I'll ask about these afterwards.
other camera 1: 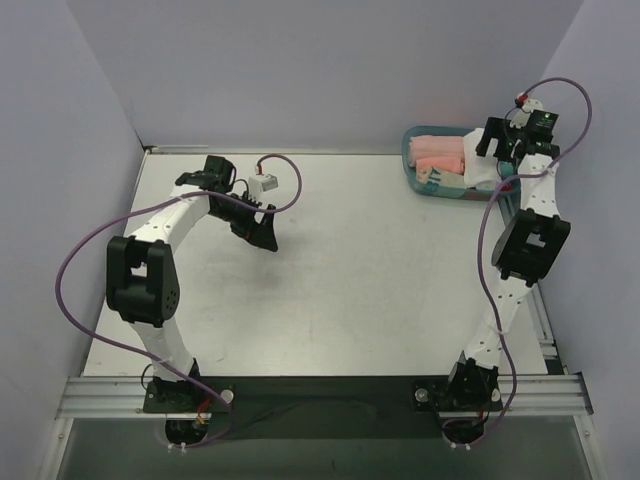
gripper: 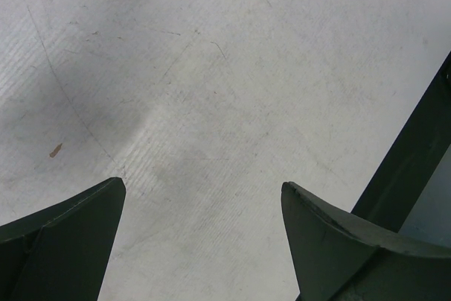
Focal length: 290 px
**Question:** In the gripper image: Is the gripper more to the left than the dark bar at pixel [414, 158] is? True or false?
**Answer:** True.

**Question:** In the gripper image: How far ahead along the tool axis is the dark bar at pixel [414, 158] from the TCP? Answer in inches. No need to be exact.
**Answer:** 8 inches.

